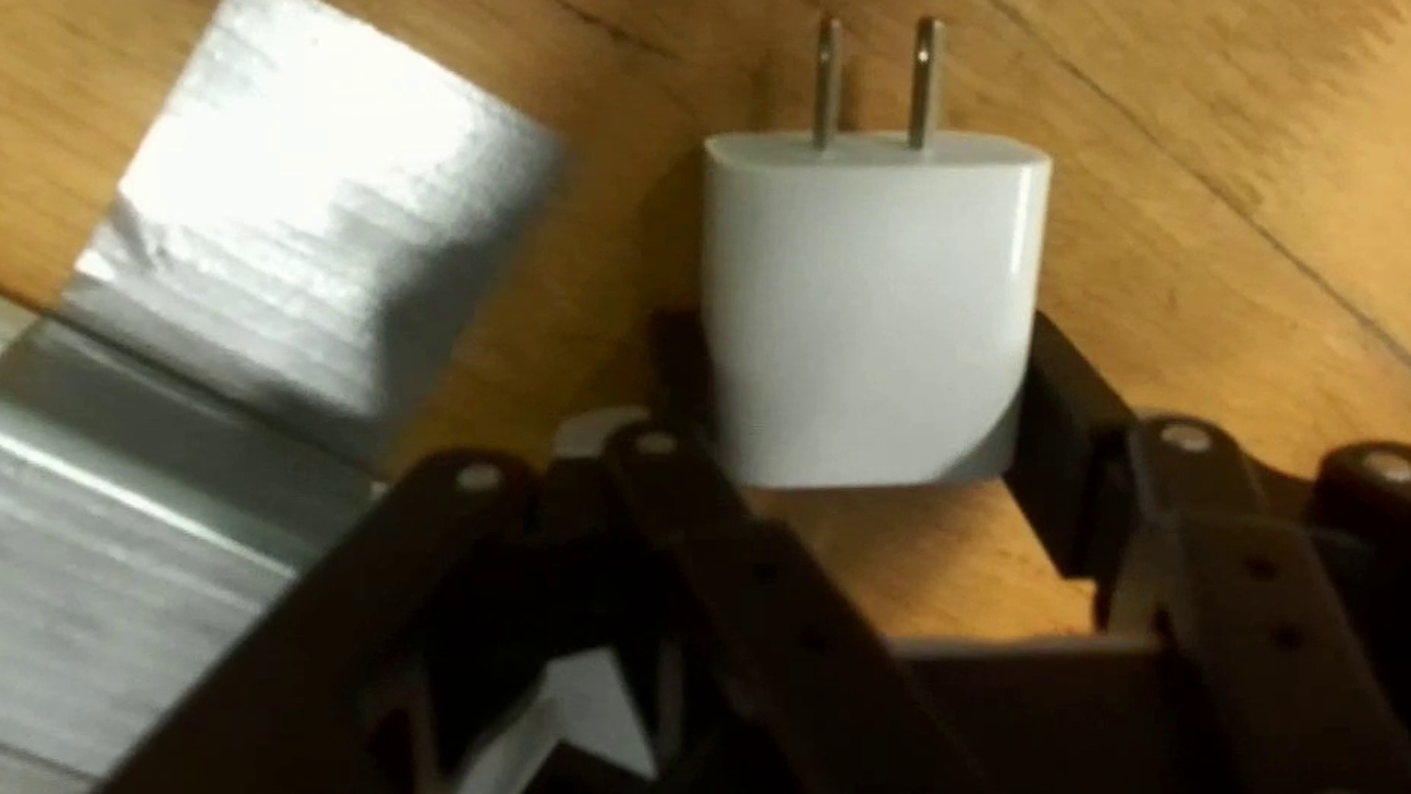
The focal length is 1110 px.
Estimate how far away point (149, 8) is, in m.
0.138
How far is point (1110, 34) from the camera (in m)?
0.164
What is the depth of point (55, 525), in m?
0.128
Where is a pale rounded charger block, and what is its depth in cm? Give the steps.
Position in the image: (873, 240)
Opposite edges: (703, 309), (1034, 309)
Apparent span = 1034 - 703 = 331 px
Actual span ≈ 4.2 cm
Distance from the camera = focal length * actual span / apparent span = 1110 * 4.2 / 331 = 14.1 cm
